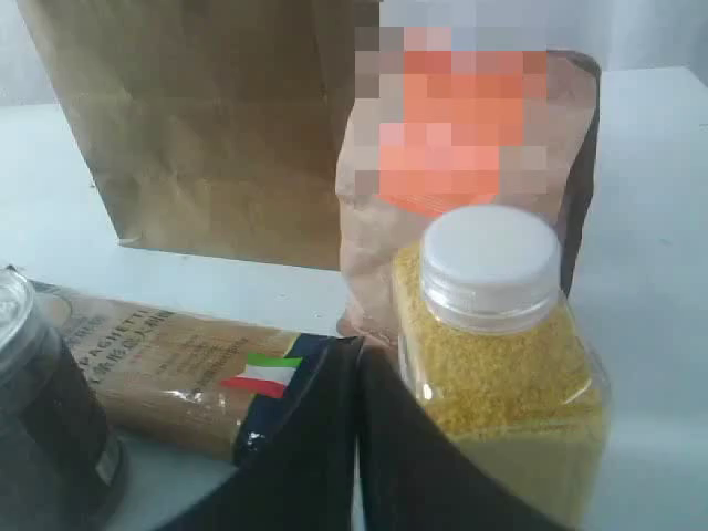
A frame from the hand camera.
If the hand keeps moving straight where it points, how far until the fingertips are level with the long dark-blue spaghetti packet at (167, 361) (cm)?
Something like 20.0 centimetres.

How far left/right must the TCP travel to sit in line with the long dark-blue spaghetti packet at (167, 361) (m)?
Roughly 0.116 metres left for the long dark-blue spaghetti packet at (167, 361).

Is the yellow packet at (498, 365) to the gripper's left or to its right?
Right, no doubt.

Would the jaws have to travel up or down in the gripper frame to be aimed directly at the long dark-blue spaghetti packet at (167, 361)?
In the gripper frame, the vertical direction toward the long dark-blue spaghetti packet at (167, 361) is down.

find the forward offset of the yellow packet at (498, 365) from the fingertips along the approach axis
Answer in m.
The yellow packet at (498, 365) is 0.036 metres ahead.

